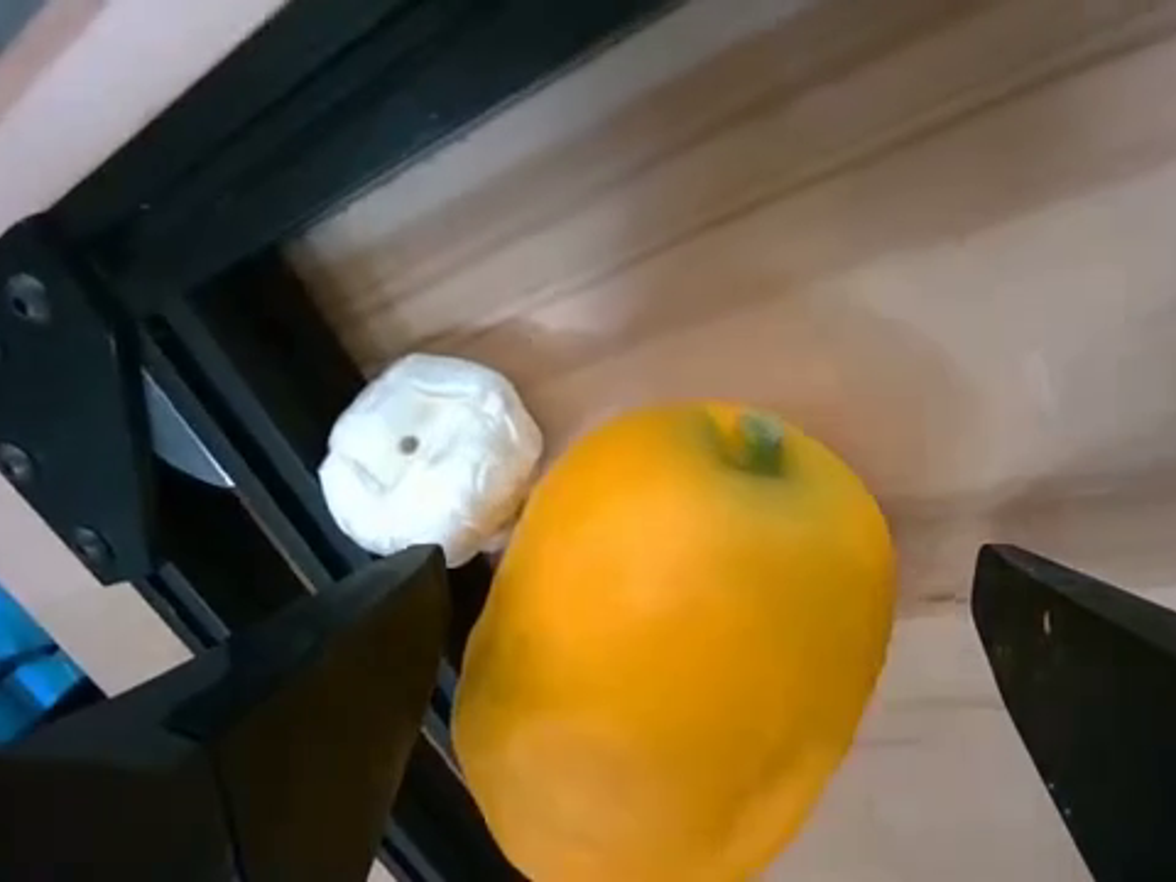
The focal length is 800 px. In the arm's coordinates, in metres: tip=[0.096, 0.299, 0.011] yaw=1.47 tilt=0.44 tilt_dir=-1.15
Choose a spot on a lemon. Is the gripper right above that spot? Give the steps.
Lemon: pixel (679, 643)
Spot straight below the gripper: (720, 586)
Error right in the picture ≈ 0.003 m
Error up in the picture ≈ 0.012 m (as if seen from straight overhead; perspective puts the point's pixel below the landing spot)
Picture right, in the arm's axes = (cos(yaw), sin(yaw)) = (cos(1.47), sin(1.47)) = (0.101, 0.995)
Picture up, in the arm's axes = (-sin(yaw), cos(yaw)) = (-0.995, 0.101)
Move = error right × picture right + error up × picture up = 0.003 × (0.101, 0.995) + 0.012 × (-0.995, 0.101) = (-0.012, 0.004) m
New position = tip + move = (0.096, 0.299) + (-0.012, 0.004) = (0.084, 0.303) m
Distance to move = √((-0.012)² + 0.004²) = 0.013 m
Lined up (within 0.02 m)? 0.013 < 0.02, so yes
